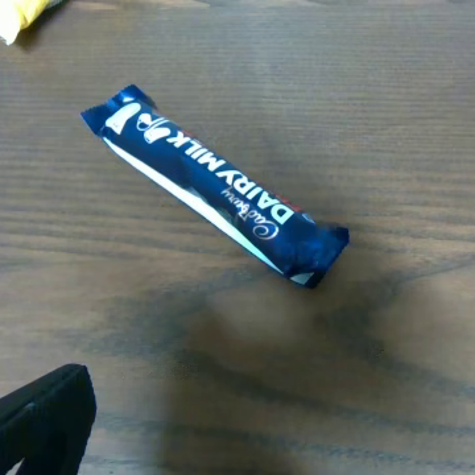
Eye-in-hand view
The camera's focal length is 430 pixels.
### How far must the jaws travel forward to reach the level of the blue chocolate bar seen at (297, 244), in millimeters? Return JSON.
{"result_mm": 99}

